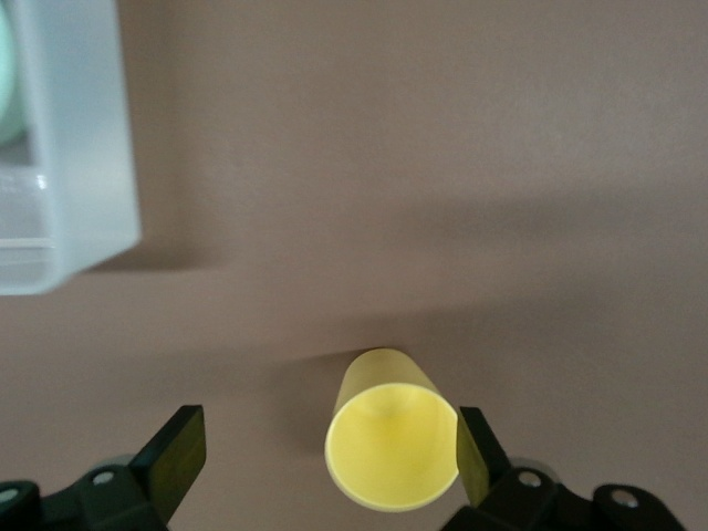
distance from camera to the surface at (247, 238) (meters)? Return JSON. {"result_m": 0.292}
Camera-to-surface at (656, 135) range (meters)? Return JSON. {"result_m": 0.289}
How far off is the surface at (198, 512) from whoever took this picture (meters)? Return JSON. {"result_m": 0.328}
Please compare the surface at (191, 17) and the surface at (173, 371) and say which is nearer to the camera. Return JSON. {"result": "surface at (191, 17)"}
Depth to the surface at (601, 252), please. Measure in meters. Return JSON. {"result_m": 0.302}
what depth is the surface at (230, 101) at
Measure in meters. Return JSON. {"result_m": 0.276}
